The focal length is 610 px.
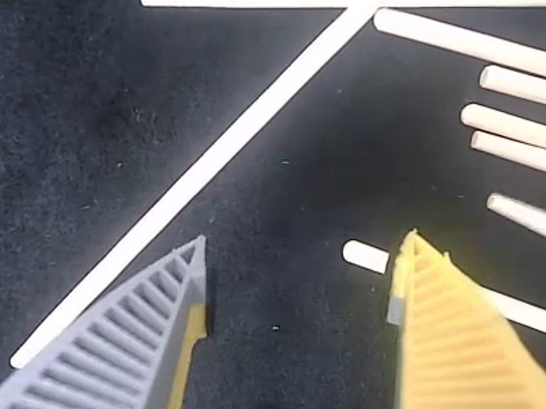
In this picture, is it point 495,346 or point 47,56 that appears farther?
point 47,56

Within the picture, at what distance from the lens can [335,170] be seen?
156 millimetres

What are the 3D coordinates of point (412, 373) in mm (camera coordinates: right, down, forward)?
(21, 25, 94)

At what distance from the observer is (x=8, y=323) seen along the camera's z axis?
16.7 cm

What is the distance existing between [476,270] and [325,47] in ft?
0.229

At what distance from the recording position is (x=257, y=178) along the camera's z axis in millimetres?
157

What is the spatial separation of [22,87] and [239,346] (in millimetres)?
87

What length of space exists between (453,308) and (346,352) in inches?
2.54

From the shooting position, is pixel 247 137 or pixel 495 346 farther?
pixel 247 137

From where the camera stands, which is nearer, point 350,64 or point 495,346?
point 495,346

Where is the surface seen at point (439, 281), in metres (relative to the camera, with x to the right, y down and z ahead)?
(0.031, 0.014, 0.115)

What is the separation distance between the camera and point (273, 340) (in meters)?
0.167

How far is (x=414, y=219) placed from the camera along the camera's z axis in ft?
0.521

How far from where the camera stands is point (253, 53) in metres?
0.149

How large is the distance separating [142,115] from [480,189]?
88 mm

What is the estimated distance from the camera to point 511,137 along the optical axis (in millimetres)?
153

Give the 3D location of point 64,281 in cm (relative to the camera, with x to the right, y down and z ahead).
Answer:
(-5.5, 2.0, 16.4)

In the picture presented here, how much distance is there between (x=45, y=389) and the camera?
0.088m

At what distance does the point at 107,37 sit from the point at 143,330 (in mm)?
80

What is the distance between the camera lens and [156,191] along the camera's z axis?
15.8cm

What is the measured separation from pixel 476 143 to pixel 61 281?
0.113 meters
